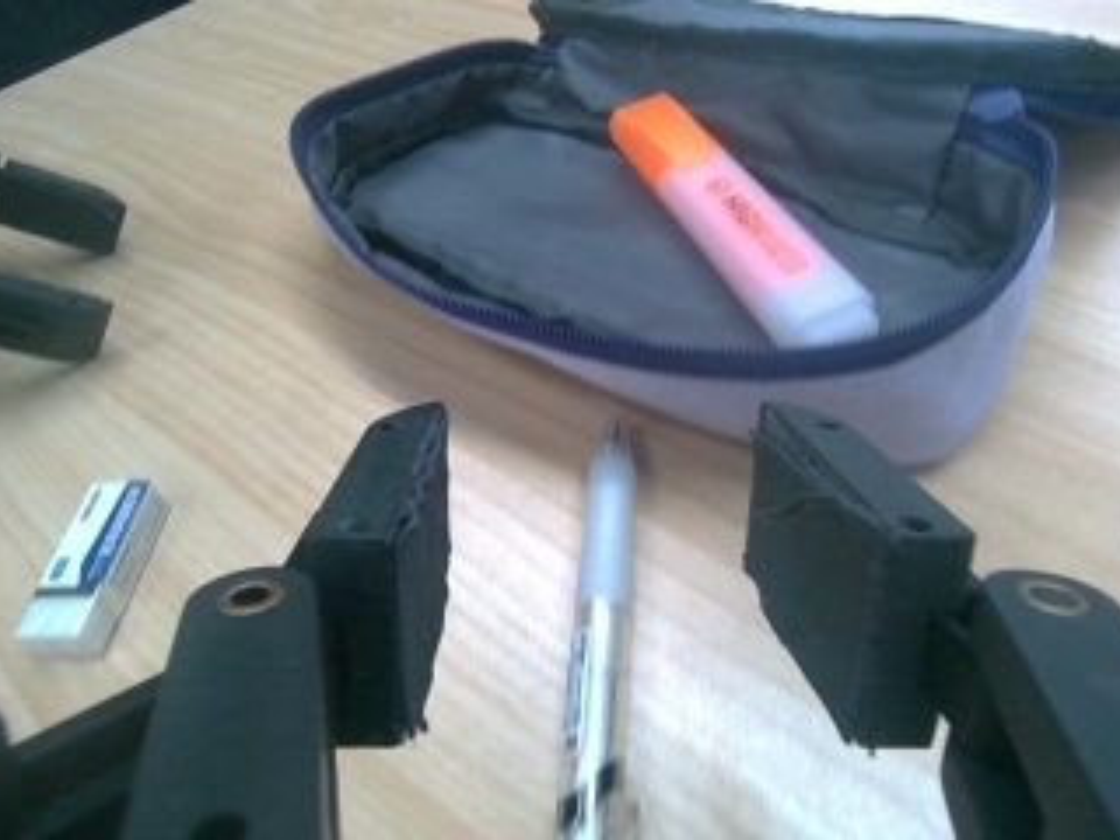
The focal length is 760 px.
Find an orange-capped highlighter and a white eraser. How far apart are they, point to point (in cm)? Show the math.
Orange-capped highlighter: pixel (799, 288), depth ≈ 19.2 cm
White eraser: pixel (82, 593), depth ≈ 17.5 cm
Offset in the image plane ≈ 18.7 cm
Depth offset = 19.2 − 17.5 = 1.7 cm
Total distance = √(offset in the image plane² + depth offset²) = √(18.7² + 1.7²) = 18.8 cm
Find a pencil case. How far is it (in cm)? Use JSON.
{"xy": [481, 194], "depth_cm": 26.6}
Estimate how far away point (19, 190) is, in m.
0.27
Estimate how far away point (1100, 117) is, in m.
0.20
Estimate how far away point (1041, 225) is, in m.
0.16
